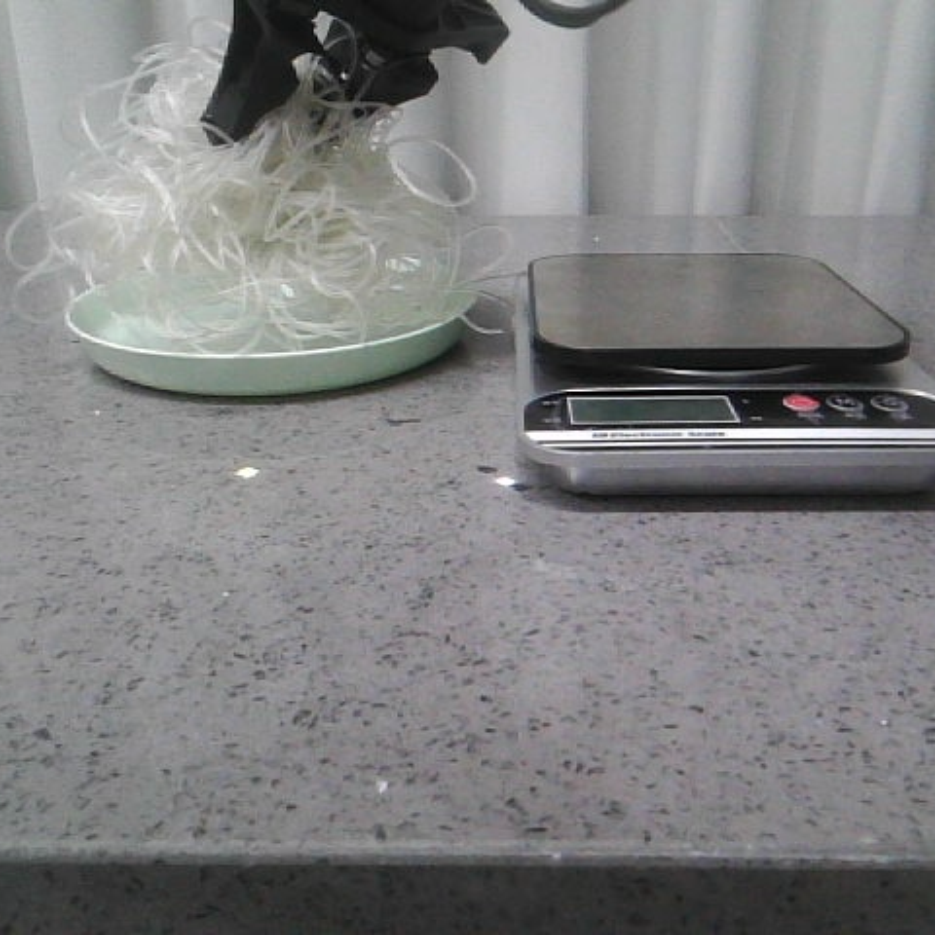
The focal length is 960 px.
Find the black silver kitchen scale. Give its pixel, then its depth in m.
(698, 371), 0.340 m
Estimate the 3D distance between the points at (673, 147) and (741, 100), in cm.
8.4
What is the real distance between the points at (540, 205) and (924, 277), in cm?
35.3
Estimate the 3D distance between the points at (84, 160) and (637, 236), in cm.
45.7
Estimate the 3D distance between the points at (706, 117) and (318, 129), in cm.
45.0
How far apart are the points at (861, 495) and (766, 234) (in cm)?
56.4
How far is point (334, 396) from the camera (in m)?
0.384
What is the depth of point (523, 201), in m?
0.770
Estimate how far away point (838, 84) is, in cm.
78.8
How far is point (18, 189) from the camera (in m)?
0.845
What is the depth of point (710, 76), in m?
0.731
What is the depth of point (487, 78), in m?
0.775
